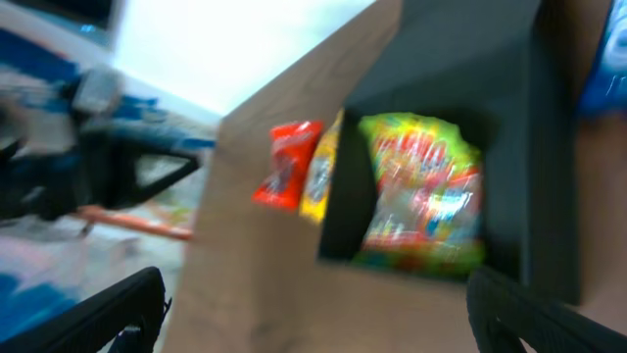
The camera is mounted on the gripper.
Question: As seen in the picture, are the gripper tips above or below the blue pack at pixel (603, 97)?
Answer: below

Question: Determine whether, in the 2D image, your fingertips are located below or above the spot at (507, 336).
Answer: above

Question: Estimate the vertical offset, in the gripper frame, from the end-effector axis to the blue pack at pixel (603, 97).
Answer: up 3.0 cm

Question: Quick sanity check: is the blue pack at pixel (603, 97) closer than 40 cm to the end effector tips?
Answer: yes

